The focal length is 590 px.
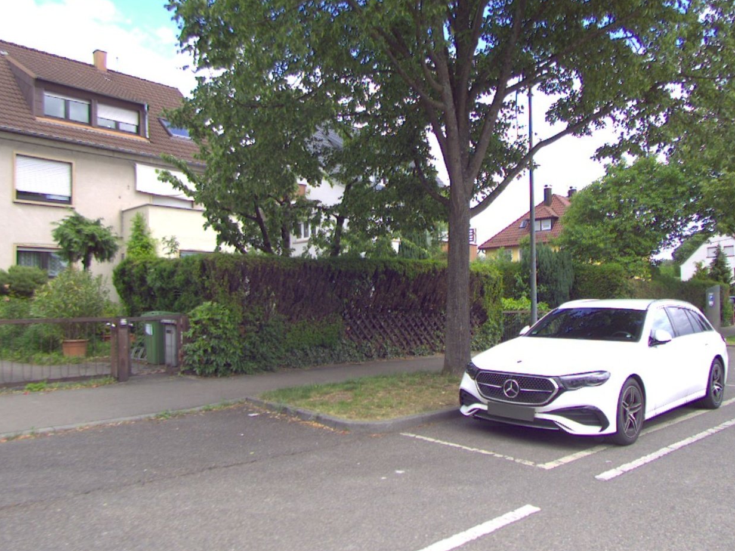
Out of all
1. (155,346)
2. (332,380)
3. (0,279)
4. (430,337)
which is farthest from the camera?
(0,279)

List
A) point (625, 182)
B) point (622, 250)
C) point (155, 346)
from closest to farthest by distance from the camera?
point (155, 346) < point (625, 182) < point (622, 250)

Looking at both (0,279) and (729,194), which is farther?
(729,194)

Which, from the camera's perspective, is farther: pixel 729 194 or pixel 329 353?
pixel 729 194

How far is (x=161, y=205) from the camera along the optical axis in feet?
67.4

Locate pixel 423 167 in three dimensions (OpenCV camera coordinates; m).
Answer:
(0.99, -1.85, 10.71)

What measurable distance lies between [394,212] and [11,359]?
29.3 feet

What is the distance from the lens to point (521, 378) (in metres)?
6.22

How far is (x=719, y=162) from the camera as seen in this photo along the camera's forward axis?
23.0 meters

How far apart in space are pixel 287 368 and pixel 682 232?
1874cm

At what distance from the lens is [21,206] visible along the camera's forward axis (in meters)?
19.1

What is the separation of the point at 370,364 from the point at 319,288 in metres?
1.81

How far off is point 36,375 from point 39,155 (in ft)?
41.9

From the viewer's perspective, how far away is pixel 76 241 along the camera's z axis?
1425 cm

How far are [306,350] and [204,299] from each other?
86.7 inches

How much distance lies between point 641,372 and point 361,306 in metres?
6.95

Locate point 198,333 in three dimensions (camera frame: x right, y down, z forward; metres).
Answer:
(-2.93, 0.97, 10.09)

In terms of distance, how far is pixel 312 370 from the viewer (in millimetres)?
10998

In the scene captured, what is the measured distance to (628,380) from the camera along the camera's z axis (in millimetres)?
6153

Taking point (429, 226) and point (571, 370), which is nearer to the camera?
point (571, 370)

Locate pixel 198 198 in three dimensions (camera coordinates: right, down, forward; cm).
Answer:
(-356, -155, 1243)

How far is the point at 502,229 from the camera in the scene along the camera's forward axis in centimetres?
5751

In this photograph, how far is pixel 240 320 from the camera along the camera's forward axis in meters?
10.6
